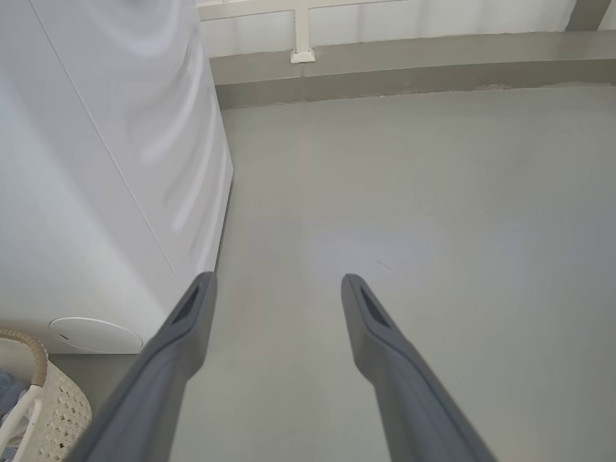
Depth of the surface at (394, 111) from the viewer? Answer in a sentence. The depth of the surface at (394, 111) is 84.2 cm.
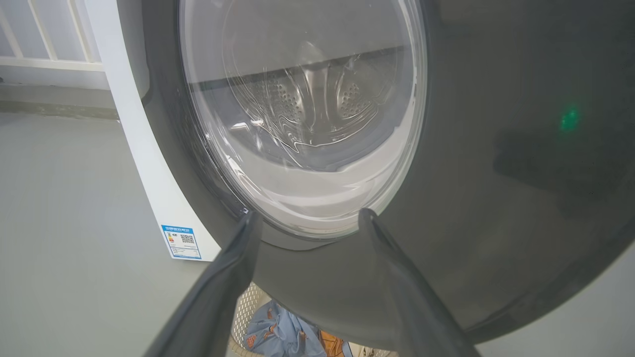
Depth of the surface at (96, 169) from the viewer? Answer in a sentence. The depth of the surface at (96, 169) is 83.7 cm.
